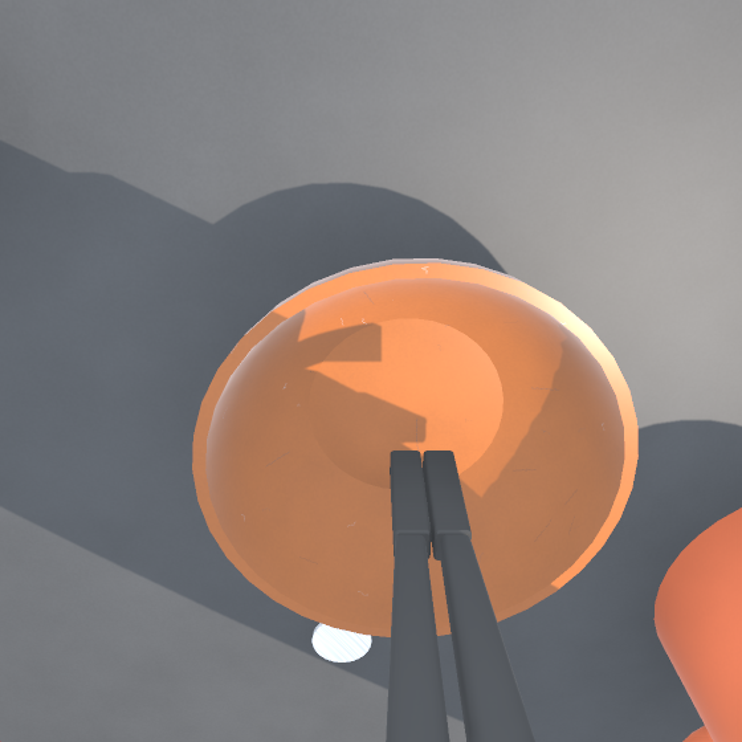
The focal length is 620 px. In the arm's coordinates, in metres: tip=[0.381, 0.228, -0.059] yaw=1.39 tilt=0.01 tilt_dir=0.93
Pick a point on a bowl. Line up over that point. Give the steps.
Bowl: at (420, 391)
Spot straight below the gripper: (417, 438)
Gap right in the image: about 0.000 m
Gap up in the image: about 0.015 m
Image right, in the arm's axes = (cos(yaw), sin(yaw)) = (cos(1.39), sin(1.39)) = (0.180, 0.984)
Image up, in the arm's axes = (-sin(yaw), cos(yaw)) = (-0.984, 0.180)
Move = gap right * image right + gap up * image up = 0.000 * (0.180, 0.984) + 0.015 * (-0.984, 0.180) = (-0.015, 0.003) m
Target = tip + move = (0.381, 0.228) + (-0.015, 0.003) = (0.366, 0.231) m
Distance to move = sqrt((-0.015)^2 + 0.003^2) = 0.015 m
Lined up before moving (within 0.02 m)? 0.015 < 0.02, so yes
